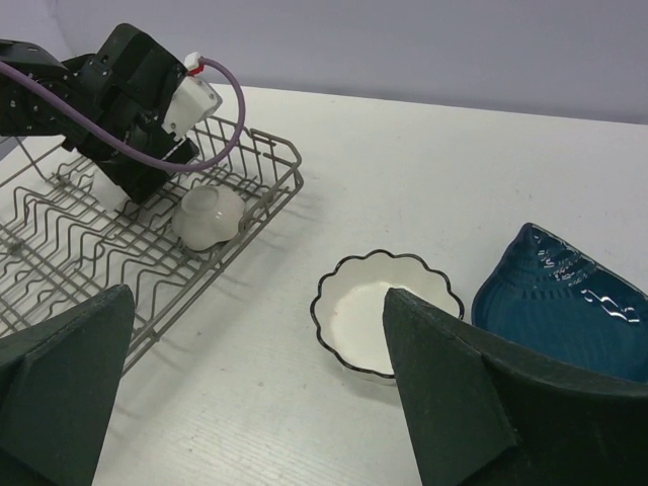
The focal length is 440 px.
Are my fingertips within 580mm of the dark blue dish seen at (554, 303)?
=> Yep
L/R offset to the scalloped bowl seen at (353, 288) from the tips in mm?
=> 98 to the right
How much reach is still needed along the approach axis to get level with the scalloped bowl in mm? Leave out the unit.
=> 186
